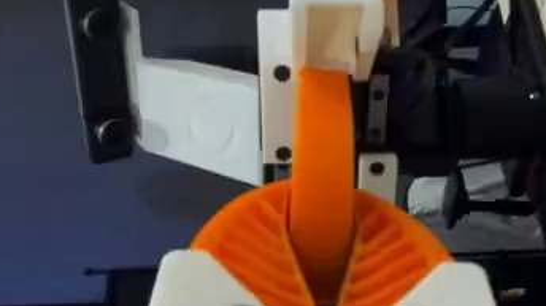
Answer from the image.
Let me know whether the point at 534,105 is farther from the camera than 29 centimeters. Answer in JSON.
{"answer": true}

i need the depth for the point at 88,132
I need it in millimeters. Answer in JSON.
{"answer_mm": 347}

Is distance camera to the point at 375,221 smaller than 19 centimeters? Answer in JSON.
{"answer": true}

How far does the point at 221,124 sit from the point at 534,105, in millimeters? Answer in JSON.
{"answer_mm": 225}

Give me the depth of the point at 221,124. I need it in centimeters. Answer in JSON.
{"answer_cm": 31.2}

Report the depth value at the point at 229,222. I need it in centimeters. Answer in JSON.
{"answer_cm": 14.1}

